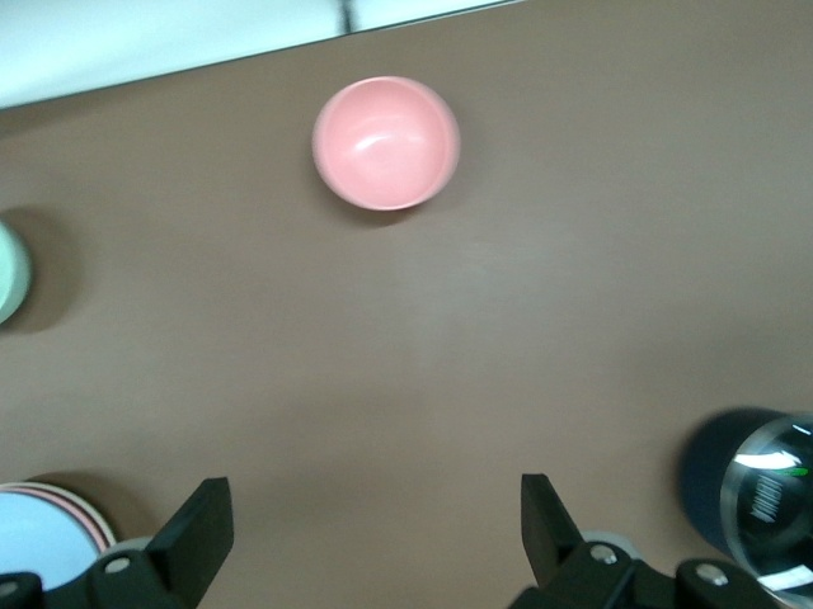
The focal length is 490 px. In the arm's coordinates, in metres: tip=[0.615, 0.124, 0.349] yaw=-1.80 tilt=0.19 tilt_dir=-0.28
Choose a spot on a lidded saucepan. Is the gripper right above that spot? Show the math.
Lidded saucepan: pixel (752, 490)
Spot straight below the gripper: (393, 386)
Gap right in the picture ≈ 0.331 m
Gap up in the picture ≈ -0.094 m
Picture right, in the arm's axes = (cos(yaw), sin(yaw)) = (cos(-1.80), sin(-1.80)) = (-0.227, -0.974)
Picture up, in the arm's axes = (-sin(yaw), cos(yaw)) = (0.974, -0.227)
Move = gap right × picture right + gap up × picture up = 0.331 × (-0.227, -0.974) + (-0.094) × (0.974, -0.227) = (-0.167, -0.301) m
Goal = tip + move = (0.615, 0.124) + (-0.167, -0.301) = (0.448, -0.177) m
Length of the move = √((-0.167)² + (-0.301)²) = 0.344 m
Lined up (within 0.02 m)? 0.344 ≥ 0.02, so no
